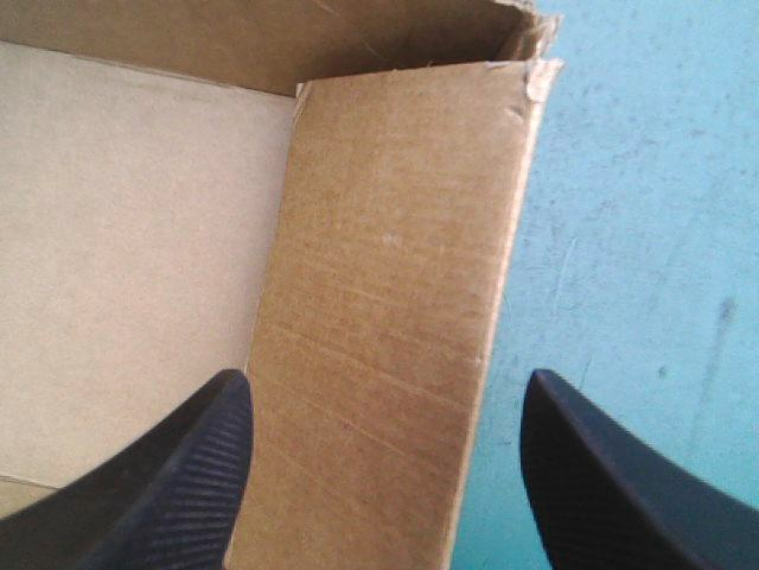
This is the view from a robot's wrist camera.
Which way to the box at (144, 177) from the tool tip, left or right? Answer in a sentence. Compared with the jaws, the box is off to the left.
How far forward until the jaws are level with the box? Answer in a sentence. Looking down the gripper's axis, the fingertips are behind the box by 5.4 in.
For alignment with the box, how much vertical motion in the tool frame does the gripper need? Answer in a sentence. To line the gripper up with the box in its own frame, it must move 0.7 in up.
